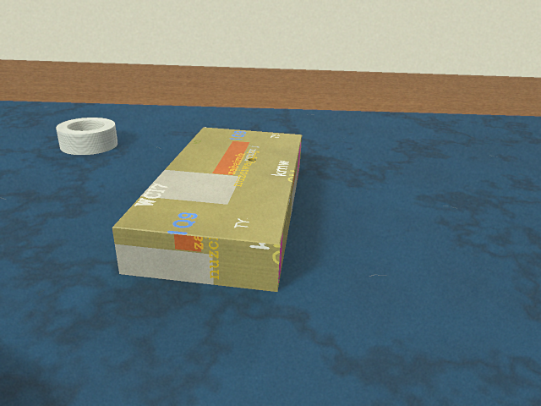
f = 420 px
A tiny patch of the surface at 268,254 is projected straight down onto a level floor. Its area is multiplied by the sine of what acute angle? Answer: 0°
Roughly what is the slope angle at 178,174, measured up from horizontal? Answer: 0°
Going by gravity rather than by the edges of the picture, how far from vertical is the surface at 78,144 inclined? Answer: 0°
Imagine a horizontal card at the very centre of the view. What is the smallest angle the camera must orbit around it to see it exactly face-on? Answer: 63°
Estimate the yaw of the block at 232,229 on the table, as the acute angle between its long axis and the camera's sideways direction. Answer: 83°
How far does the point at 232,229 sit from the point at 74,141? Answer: 22.4 cm
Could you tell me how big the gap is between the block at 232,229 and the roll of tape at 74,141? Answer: 8.7 cm
